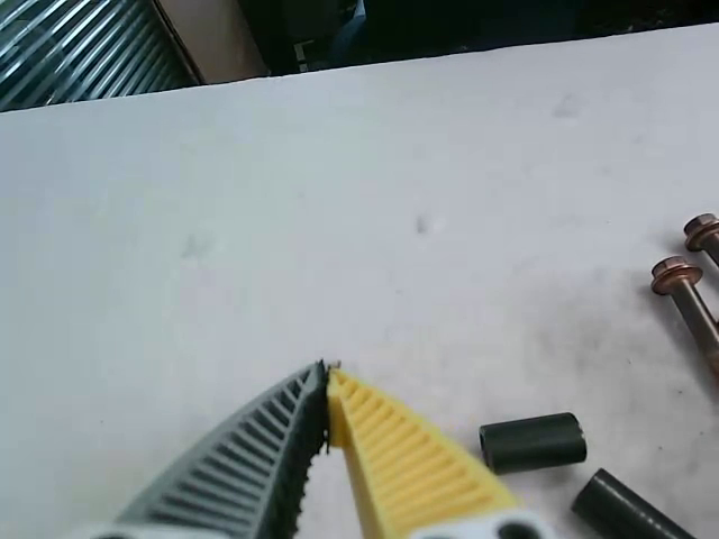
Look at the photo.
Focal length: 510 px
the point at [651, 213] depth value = 10.6 in
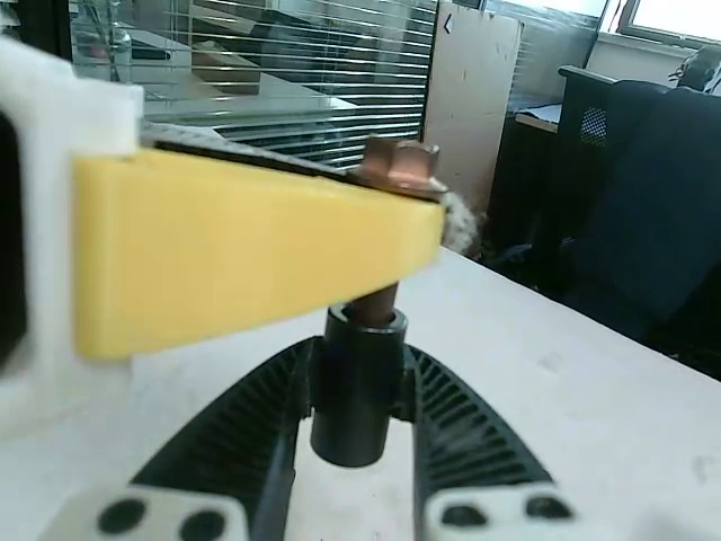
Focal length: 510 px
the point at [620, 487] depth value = 12.4 in
